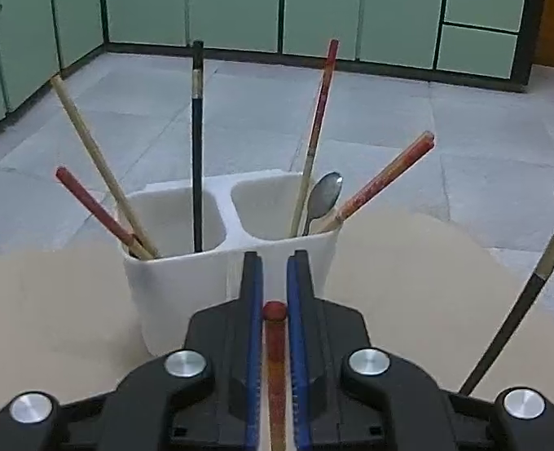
<question>the surface at [173, 331] further than 800 mm from cam</question>
<answer>Nope</answer>
<question>How far away from the viewer does the surface at [305, 354] sit? Reply in plain English.</question>
<answer>Relative to the camera, the surface at [305, 354] sits at a depth of 89 mm.</answer>
<question>Need the closer of the surface at [452, 284] and the surface at [88, 23] to the camera. Reply in plain English.</question>
<answer>Of the surface at [452, 284] and the surface at [88, 23], the camera is closer to the surface at [452, 284].</answer>
<question>Could you estimate how much farther the surface at [228, 19] is from the camera than the surface at [142, 168]? Reply in plain English.</question>
<answer>How much farther the surface at [228, 19] is than the surface at [142, 168] from the camera: 660 mm.</answer>
<question>Determine whether the surface at [489, 302] is positioned at a distance of less than 230 mm from the camera.</question>
<answer>Nope</answer>
<question>Straight-line distance, the surface at [88, 23] to the surface at [142, 168]? Reply in plain English.</question>
<answer>A straight line from the surface at [88, 23] to the surface at [142, 168] would be 1134 mm long.</answer>
<question>need distance the surface at [452, 284] to the surface at [305, 354]
Reply in plain English.</question>
<answer>The vector from the surface at [452, 284] to the surface at [305, 354] has a length of 405 mm.</answer>
